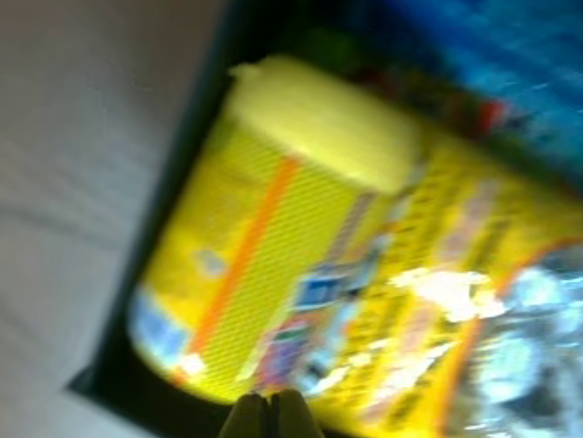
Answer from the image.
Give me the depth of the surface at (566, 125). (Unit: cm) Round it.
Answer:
17 centimeters
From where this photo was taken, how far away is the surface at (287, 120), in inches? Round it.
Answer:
6 inches
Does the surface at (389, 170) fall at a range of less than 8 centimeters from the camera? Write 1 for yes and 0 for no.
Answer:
0
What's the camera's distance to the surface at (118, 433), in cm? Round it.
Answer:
28 centimeters
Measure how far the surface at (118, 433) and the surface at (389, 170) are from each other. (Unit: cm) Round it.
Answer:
21 centimeters
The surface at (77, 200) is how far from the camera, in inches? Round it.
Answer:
10 inches
